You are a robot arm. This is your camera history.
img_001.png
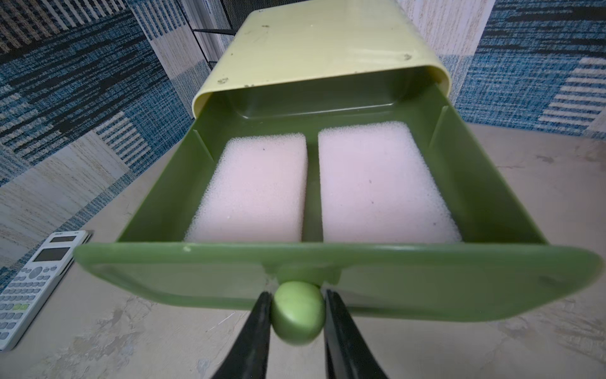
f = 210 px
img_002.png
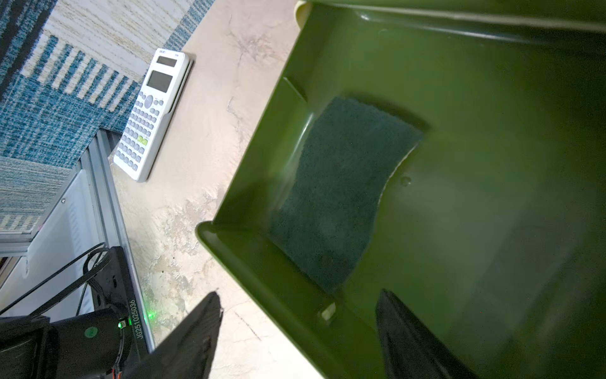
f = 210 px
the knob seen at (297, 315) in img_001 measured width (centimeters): 2.1
